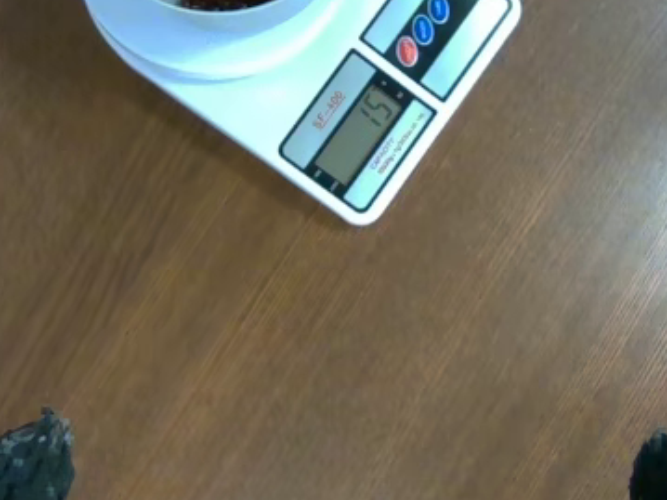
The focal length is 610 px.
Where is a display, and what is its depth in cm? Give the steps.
Location: (374, 114)
Opposite edges: (330, 173), (387, 95)
Apparent size = sqrt((387 - 330)^2 + (173 - 95)^2) = 97 px
True size ≈ 5.1 cm
Depth = focal length * true size / apparent size = 610 * 5.1 / 97 = 32.1 cm
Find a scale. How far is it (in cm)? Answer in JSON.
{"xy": [346, 92], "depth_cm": 31.3}
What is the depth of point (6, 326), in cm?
32.2
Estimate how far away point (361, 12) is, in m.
0.314
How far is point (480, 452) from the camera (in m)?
0.319
